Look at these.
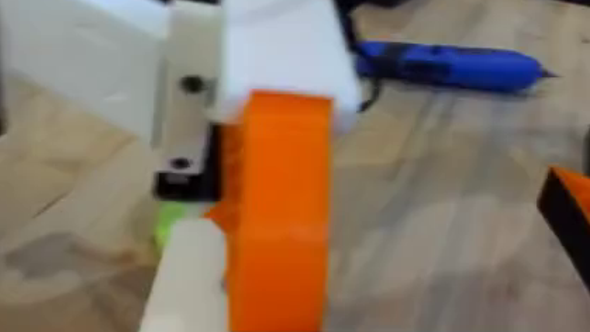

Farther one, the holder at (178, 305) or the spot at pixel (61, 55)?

The spot at pixel (61, 55)

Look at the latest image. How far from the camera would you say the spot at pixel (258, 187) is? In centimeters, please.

About 11.6 cm

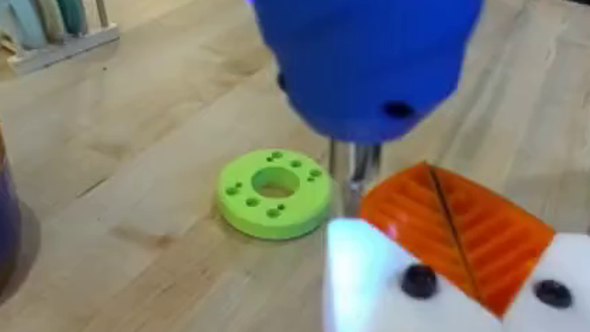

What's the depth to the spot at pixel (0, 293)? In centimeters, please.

About 33.0 cm

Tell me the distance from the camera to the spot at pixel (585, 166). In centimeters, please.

About 47.3 cm

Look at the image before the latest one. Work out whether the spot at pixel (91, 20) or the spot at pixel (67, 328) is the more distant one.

The spot at pixel (67, 328)

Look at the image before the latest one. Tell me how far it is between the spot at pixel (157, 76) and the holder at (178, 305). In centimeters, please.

About 10.4 cm

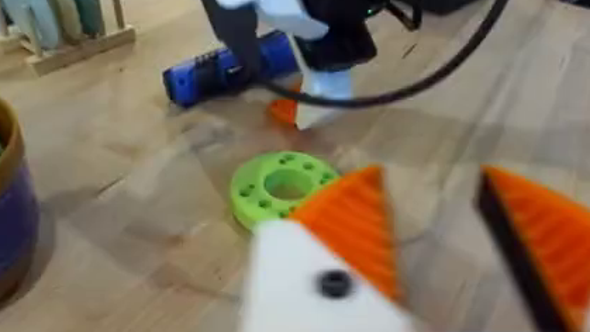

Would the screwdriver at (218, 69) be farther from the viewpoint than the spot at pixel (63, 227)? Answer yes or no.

Yes

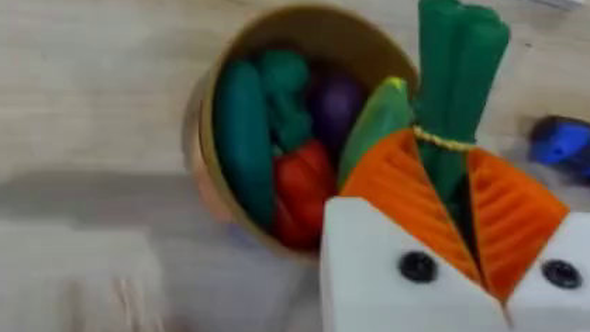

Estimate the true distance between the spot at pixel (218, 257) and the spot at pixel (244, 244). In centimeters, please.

About 1.9 cm

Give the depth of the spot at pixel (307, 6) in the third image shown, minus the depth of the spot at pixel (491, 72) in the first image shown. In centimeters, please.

-16.4 cm

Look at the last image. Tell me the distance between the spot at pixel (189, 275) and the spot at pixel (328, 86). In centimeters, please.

About 15.3 cm

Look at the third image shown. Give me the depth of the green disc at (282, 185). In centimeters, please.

About 41.6 cm

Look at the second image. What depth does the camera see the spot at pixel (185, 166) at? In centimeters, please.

About 43.7 cm

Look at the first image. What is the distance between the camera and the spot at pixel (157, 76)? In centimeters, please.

About 20.0 cm

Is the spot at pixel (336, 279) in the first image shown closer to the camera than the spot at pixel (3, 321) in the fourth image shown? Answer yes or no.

No

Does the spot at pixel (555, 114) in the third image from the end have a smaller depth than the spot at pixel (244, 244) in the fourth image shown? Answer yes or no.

No

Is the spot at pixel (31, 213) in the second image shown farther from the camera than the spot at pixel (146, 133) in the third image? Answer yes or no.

No

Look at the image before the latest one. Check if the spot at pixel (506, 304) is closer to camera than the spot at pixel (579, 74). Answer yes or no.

Yes

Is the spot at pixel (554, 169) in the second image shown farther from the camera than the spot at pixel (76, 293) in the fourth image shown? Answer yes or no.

Yes

